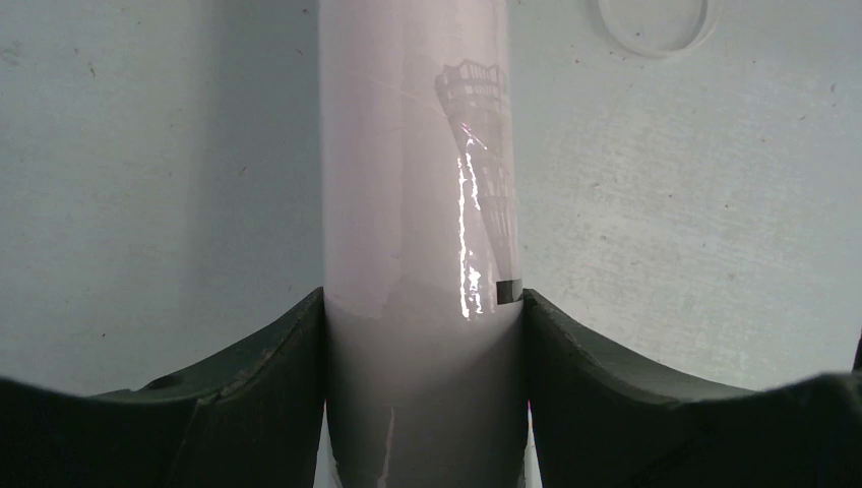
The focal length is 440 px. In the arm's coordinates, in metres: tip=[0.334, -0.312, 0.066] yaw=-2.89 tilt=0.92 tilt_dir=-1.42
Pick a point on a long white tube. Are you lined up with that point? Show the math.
Long white tube: pixel (426, 406)
Where the gripper would land if it went straight down: (428, 297)
Gap right in the image: about -0.006 m
Gap up in the image: about -0.023 m
Image right, in the arm's axes = (cos(yaw), sin(yaw)) = (cos(-2.89), sin(-2.89)) = (-0.969, -0.249)
Image up, in the arm's axes = (-sin(yaw), cos(yaw)) = (0.249, -0.969)
Move = gap right * image right + gap up * image up = -0.006 * (-0.969, -0.249) + (-0.023) * (0.249, -0.969) = (0.000, 0.024) m
Goal = tip + move = (0.334, -0.312) + (0.000, 0.024) = (0.334, -0.288) m
Distance to move = sqrt(0.000^2 + 0.024^2) = 0.024 m
Lined up (within 0.02 m)? 0.024 >= 0.02, so no
